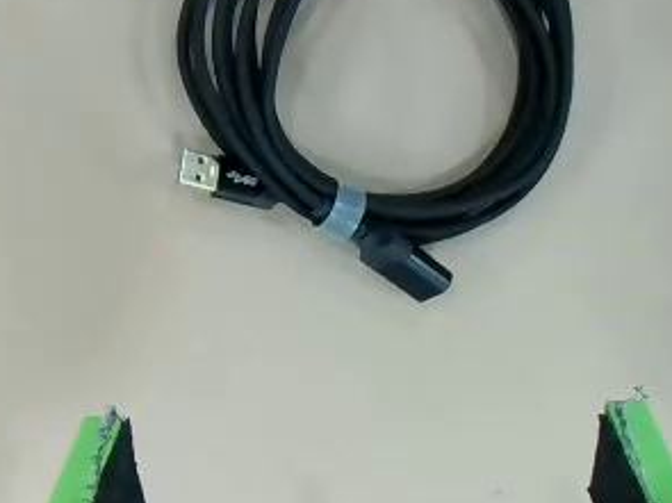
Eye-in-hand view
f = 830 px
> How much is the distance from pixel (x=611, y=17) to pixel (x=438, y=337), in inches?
approx. 5.6in
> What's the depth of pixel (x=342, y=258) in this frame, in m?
approx. 0.292m
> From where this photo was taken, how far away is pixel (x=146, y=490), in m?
approx. 0.290m
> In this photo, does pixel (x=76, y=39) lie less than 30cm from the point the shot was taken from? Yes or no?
yes
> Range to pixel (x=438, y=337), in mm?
approx. 306mm
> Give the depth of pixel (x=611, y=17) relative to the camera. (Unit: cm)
approx. 30.1cm
